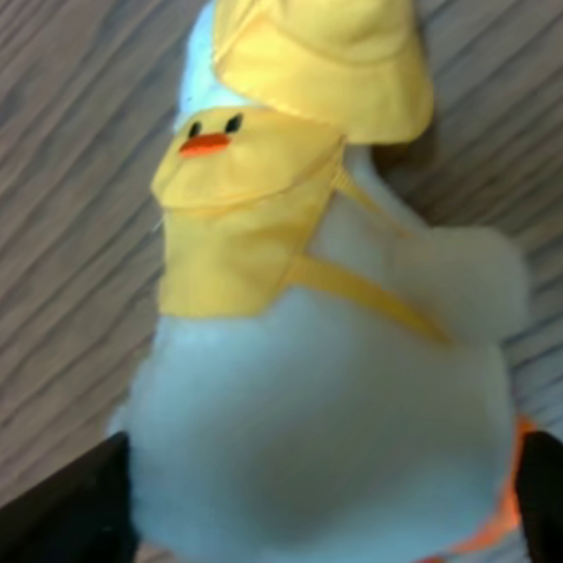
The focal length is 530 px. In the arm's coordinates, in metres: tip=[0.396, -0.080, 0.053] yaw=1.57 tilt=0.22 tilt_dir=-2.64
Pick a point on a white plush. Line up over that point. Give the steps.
White plush: pixel (317, 425)
Where the gripper would land: (323, 462)
Offset right in the picture ≈ -0.001 m
Offset up in the picture ≈ 0.010 m
Picture right, in the arm's axes = (cos(yaw), sin(yaw)) = (cos(1.57), sin(1.57)) = (0.001, 1.000)
Picture up, in the arm's axes = (-sin(yaw), cos(yaw)) = (-1.000, 0.001)
Move = offset right × picture right + offset up × picture up = -0.001 × (0.001, 1.000) + 0.010 × (-1.000, 0.001) = (-0.010, -0.001) m
Target = tip + move = (0.396, -0.080) + (-0.010, -0.001) = (0.386, -0.081) m
Distance to move = √((-0.010)² + (-0.001)²) = 0.010 m
Lined up to begin with (within 0.02 m)? 0.010 < 0.02, so yes
